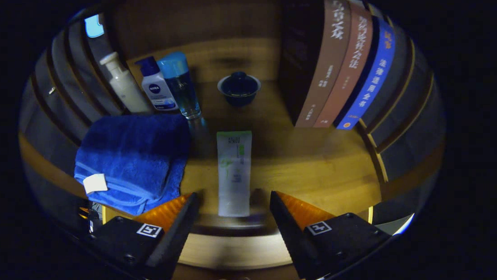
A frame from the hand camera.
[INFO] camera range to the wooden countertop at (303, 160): 0.205 m.
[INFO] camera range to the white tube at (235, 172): 0.203 m.
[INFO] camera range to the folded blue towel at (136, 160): 0.152 m.
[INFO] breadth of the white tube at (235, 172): 0.045 m.
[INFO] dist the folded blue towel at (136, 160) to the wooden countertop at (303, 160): 0.233 m.
